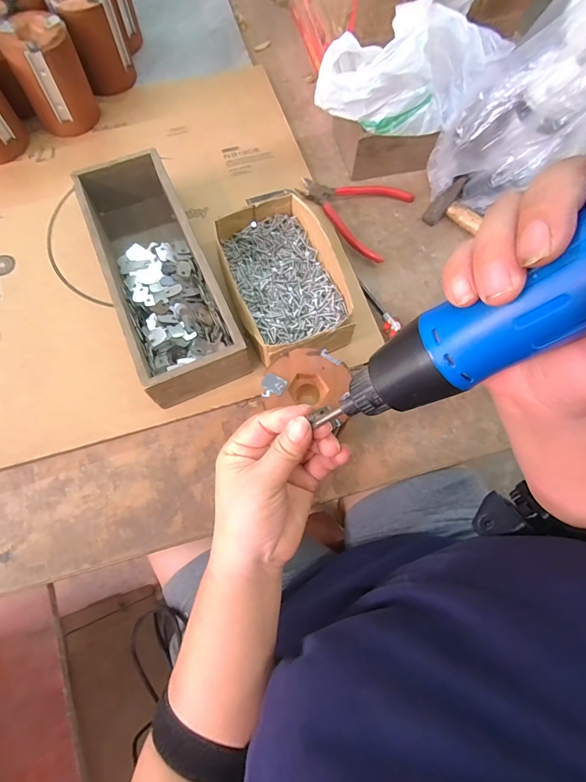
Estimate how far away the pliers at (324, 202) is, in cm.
50.3
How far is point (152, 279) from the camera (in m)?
0.396
